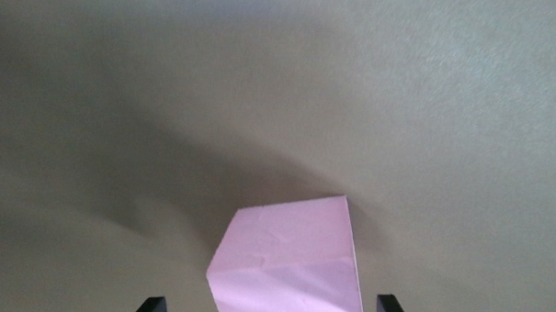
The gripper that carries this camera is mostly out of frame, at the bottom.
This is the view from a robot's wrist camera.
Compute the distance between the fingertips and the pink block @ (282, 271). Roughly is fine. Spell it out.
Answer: Twenty-three millimetres.
